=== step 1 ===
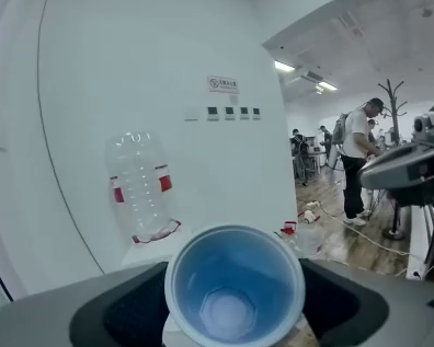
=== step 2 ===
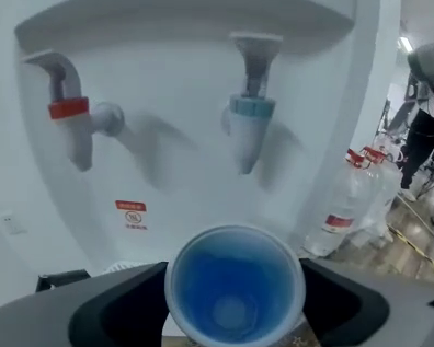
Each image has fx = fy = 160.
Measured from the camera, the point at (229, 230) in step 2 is ten centimetres away.
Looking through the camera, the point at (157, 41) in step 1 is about eighty-four centimetres away.
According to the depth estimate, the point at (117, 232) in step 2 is eighteen centimetres from the camera.
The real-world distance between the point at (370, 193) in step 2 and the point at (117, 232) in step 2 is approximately ninety-eight centimetres.
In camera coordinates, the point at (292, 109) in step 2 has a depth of thirteen centimetres.
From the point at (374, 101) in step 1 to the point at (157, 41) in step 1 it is two hundred twenty-eight centimetres.
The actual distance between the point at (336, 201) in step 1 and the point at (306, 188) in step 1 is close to one hundred eighteen centimetres.
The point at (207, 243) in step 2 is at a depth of ten centimetres.
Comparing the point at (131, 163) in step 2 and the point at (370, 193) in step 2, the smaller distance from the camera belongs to the point at (131, 163) in step 2.
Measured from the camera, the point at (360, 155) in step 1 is one hundred sixty-three centimetres away.
